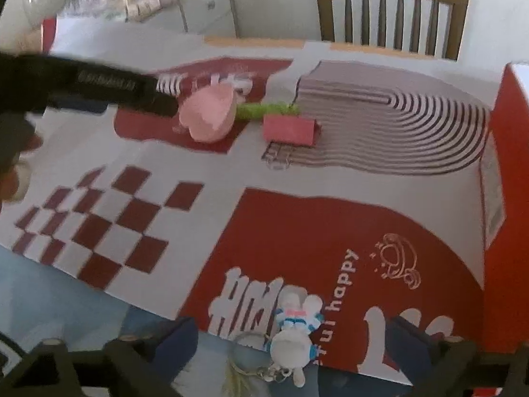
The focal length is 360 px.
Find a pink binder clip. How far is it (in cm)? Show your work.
Location: (280, 129)
Opposite edges: (262, 126), (318, 133)
Apparent size = sqrt((318 - 262)^2 + (133 - 126)^2) = 56 px
Real size ≈ 5.4 cm
Depth = focal length * real size / apparent size = 360 * 5.4 / 56 = 34.7 cm
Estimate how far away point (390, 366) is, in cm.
19.7
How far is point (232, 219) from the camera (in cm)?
28.1
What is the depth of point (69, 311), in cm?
24.0
